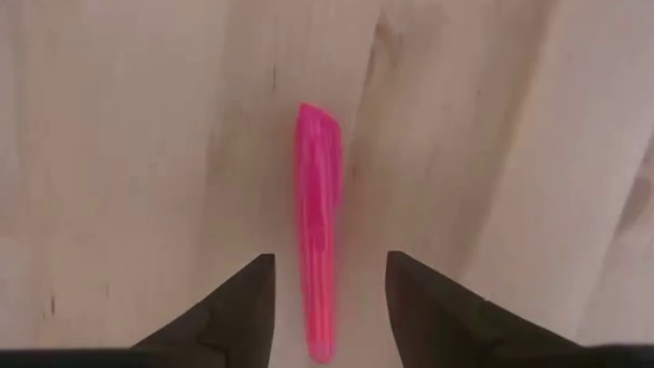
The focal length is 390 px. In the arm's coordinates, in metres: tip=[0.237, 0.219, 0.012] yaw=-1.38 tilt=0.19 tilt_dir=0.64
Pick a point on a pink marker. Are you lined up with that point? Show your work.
Pink marker: at (318, 224)
Where the gripper would land: (332, 249)
Error right in the image ≈ -0.006 m
Error up in the image ≈ 0.008 m
Image right, in the arm's axes = (cos(yaw), sin(yaw)) = (cos(-1.38), sin(-1.38)) = (0.190, -0.982)
Image up, in the arm's axes = (-sin(yaw), cos(yaw)) = (0.982, 0.190)
Move = error right × image right + error up × image up = -0.006 × (0.190, -0.982) + 0.008 × (0.982, 0.190) = (0.007, 0.007) m
Target = tip + move = (0.237, 0.219) + (0.007, 0.007) = (0.244, 0.226) m
Length of the move = √(0.007² + 0.007²) = 0.010 m
Lined up (within 0.02 m)? 0.010 < 0.02, so yes
